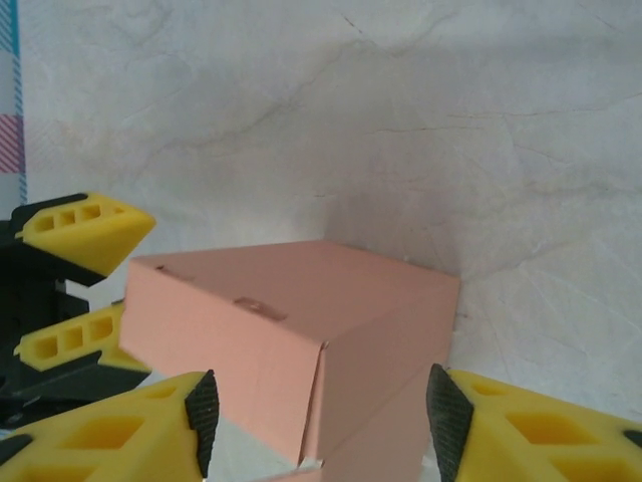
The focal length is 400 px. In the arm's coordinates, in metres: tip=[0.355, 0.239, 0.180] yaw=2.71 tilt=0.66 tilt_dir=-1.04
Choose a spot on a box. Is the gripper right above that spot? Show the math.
Box: at (301, 321)
Going straight down, the gripper lands at: (474, 276)
Offset right in the image ~ -0.024 m
Offset up in the image ~ 0.007 m (as if seen from straight overhead; perspective puts the point's pixel below the landing spot)
Image right, in the arm's axes = (cos(yaw), sin(yaw)) = (cos(2.71), sin(2.71)) = (-0.908, 0.418)
Image up, in the arm's axes = (-sin(yaw), cos(yaw)) = (-0.418, -0.908)
Move = offset right * image right + offset up * image up = -0.024 * (-0.908, 0.418) + 0.007 * (-0.418, -0.908) = (0.019, -0.016) m
Target = tip + move = (0.355, 0.239) + (0.019, -0.016) = (0.374, 0.223) m
Distance to move = sqrt(0.019**2 + (-0.016)**2) = 0.025 m
Lined up (within 0.02 m)? 0.025 >= 0.02, so no
